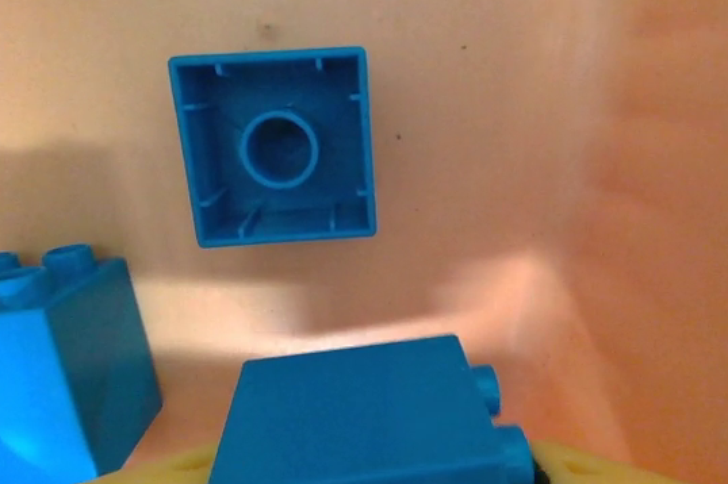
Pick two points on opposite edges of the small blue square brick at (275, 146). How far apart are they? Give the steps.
Actual size ≈ 3.1 cm
Edge pixels: (182, 152), (372, 140)
Size in the image = sqrt((372 - 182)^2 + (152 - 140)^2) = 190 px
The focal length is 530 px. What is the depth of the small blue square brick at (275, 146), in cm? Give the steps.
Distance from the camera = focal length * actual size / size in the image = 530 * 3.1 / 190 = 8.6 cm
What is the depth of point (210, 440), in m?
0.134
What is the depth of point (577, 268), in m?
0.118
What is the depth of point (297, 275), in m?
0.122
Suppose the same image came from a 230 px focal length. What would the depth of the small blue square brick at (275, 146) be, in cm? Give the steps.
Distance from the camera = focal length * actual size / size in the image = 230 * 3.1 / 190 = 3.8 cm
